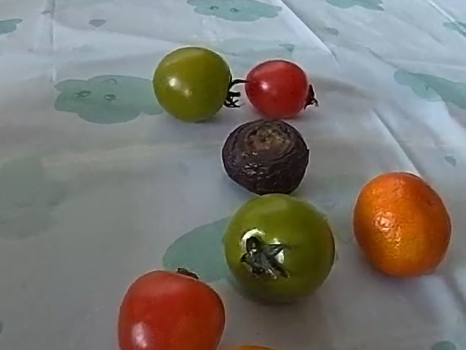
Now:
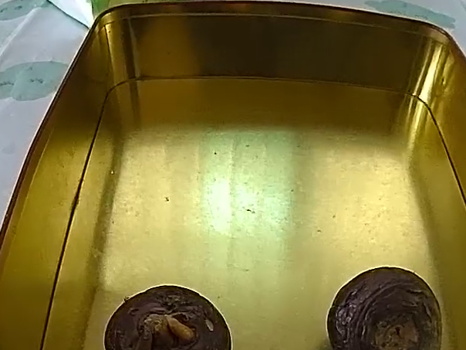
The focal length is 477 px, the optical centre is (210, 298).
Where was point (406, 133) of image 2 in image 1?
out of view
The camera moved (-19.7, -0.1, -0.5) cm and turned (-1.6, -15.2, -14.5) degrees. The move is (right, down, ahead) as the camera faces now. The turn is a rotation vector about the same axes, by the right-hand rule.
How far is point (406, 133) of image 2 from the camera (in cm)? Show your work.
In image 1: out of view, so can't triangulate
Estimated depth: about 21.8 cm
